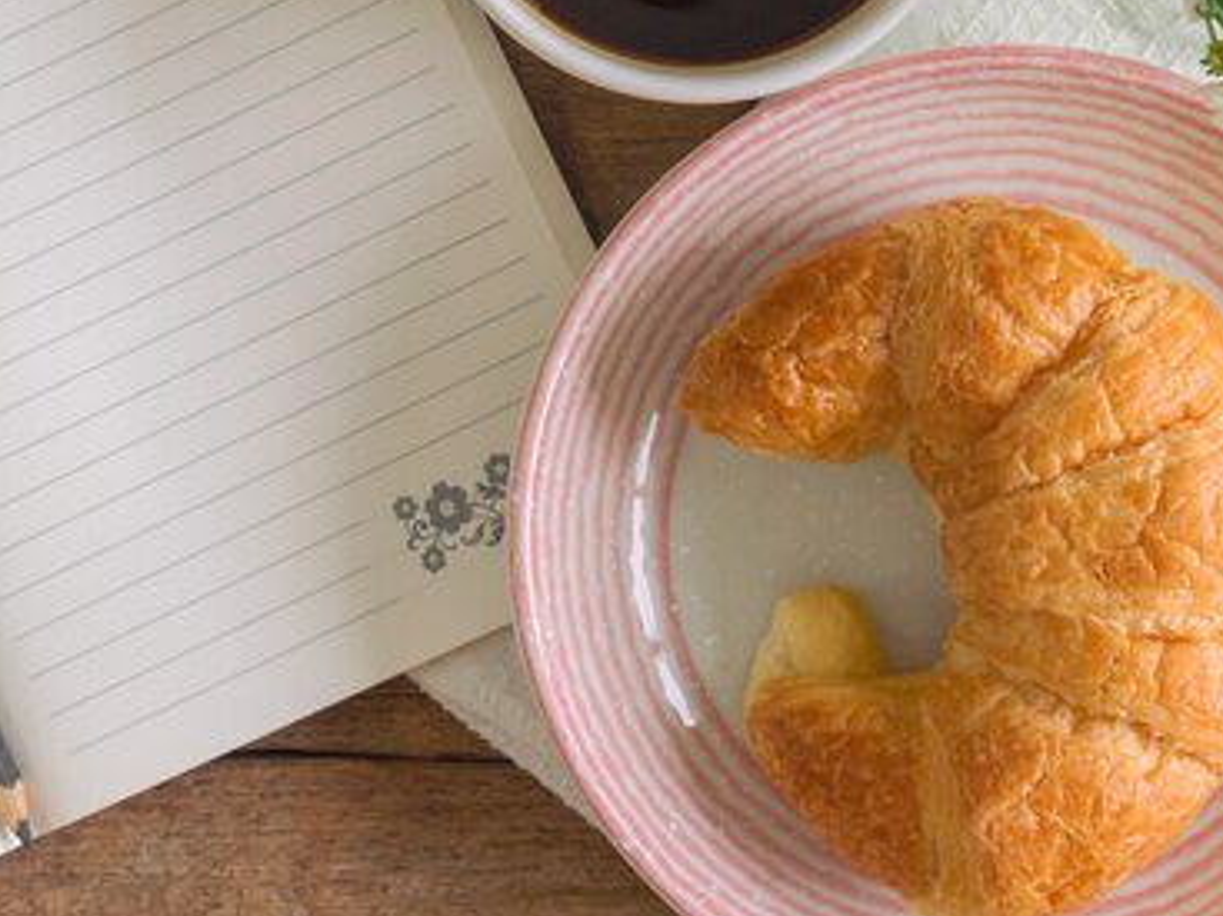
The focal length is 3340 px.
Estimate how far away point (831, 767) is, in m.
0.568
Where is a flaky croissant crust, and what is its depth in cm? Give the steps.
Pixel: (1041, 554)
Endpoints: (974, 201), (1081, 901)
Size in pixels = √((1081 - 974)² + (901 - 201)²) = 708 px
True size ≈ 11.7 cm
Distance from the camera = focal length · true size / size in pixels = 3340 · 11.7 / 708 = 55.2 cm
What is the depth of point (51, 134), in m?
0.614
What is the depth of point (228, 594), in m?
0.610
